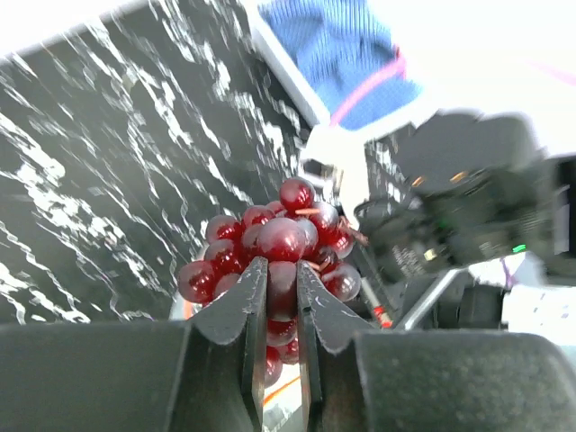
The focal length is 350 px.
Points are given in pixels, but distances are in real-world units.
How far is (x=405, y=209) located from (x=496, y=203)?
3.34 inches

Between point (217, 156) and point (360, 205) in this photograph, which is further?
point (217, 156)

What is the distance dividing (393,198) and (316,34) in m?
0.304

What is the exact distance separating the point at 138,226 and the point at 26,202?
0.154 m

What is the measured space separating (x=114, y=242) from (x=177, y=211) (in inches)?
3.90

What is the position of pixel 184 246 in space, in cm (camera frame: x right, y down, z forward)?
(-15.8, 4.0, 52.6)

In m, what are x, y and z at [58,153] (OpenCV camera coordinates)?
(-0.345, -0.099, 0.520)

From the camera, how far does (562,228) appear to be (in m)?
0.211

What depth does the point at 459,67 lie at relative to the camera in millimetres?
625

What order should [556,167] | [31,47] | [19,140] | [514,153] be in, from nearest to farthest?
[514,153], [556,167], [19,140], [31,47]

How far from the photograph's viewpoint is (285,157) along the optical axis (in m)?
0.608

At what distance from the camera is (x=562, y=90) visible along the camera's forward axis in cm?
53.4

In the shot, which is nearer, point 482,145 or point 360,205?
point 482,145

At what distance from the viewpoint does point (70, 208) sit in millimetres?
502

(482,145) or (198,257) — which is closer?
(482,145)

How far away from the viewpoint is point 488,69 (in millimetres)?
594

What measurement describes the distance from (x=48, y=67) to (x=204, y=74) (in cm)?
24.4

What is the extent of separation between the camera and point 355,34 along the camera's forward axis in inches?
21.60

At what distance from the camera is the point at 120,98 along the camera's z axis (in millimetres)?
567

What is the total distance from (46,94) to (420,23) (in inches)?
25.30

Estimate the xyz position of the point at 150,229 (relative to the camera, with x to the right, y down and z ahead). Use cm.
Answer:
(-20.6, 1.6, 52.0)

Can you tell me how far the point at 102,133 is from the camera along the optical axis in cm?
54.4

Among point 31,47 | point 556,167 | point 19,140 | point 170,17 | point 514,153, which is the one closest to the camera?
point 514,153
